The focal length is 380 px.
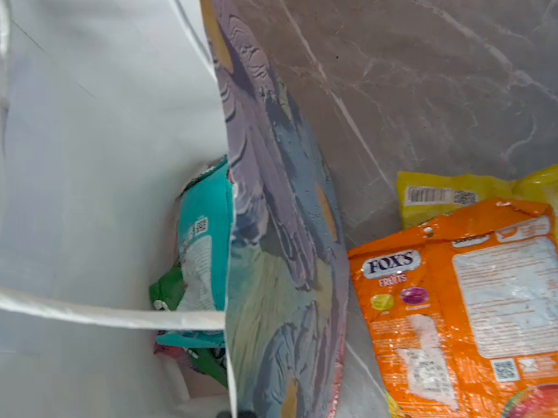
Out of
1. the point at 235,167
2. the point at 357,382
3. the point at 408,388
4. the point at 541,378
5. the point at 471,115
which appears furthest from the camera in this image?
the point at 471,115

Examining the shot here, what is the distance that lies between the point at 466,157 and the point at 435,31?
12.3 cm

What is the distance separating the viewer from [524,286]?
0.248 m

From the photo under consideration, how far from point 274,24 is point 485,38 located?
0.216m

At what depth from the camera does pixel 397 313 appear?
280mm

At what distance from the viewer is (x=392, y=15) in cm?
39.8

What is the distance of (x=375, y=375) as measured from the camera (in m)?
0.308

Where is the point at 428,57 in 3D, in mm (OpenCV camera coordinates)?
(137, -131, 372)

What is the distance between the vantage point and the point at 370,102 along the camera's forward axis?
1.241ft

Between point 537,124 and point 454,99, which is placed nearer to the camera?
point 537,124

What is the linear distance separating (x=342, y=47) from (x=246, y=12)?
0.140m

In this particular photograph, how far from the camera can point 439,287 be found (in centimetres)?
26.8

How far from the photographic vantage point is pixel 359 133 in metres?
0.373

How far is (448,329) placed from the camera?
0.261 meters

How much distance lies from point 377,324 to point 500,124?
0.610ft

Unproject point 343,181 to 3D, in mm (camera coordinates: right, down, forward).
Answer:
(58, -24, 364)

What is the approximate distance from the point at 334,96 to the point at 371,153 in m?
0.072

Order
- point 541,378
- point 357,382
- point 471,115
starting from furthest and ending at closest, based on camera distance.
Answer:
point 471,115, point 357,382, point 541,378

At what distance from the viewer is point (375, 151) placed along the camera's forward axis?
36.2 cm

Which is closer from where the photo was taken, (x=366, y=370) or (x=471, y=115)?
(x=366, y=370)

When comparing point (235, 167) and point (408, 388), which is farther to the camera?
point (408, 388)

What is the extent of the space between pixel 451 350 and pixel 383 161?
162 millimetres

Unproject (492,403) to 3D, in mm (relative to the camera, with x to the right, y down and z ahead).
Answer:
(129, 112, 244)
